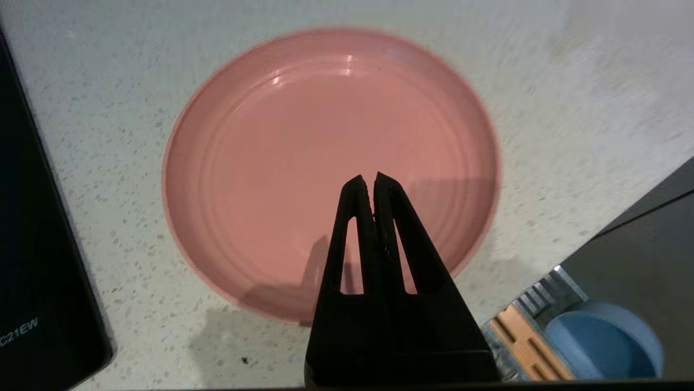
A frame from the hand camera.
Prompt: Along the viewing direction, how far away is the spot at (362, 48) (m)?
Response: 0.23m

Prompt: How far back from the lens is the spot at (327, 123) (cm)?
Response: 23cm

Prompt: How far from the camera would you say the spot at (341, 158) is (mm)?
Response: 217mm

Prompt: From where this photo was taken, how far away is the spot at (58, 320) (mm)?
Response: 206mm

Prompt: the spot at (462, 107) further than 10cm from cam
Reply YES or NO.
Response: YES

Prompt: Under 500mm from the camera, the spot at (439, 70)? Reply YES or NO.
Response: YES

